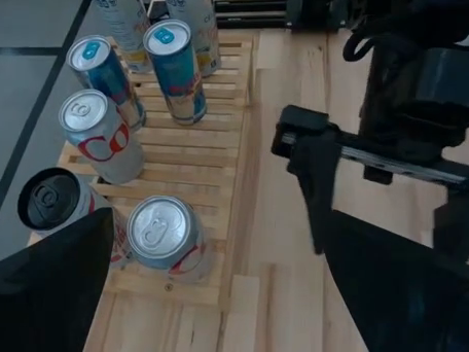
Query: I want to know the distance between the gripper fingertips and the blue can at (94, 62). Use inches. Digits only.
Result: 12.0
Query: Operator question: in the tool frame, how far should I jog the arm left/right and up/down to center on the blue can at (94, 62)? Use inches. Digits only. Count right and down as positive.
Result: (-4.7, -1.7)
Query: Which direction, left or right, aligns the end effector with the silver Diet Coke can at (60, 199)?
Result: left
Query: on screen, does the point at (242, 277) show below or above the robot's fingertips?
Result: below
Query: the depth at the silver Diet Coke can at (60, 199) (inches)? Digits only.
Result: 10.4
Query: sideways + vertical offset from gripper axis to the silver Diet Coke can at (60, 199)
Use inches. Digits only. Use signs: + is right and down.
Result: (-4.6, 2.2)
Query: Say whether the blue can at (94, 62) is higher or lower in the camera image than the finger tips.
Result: higher
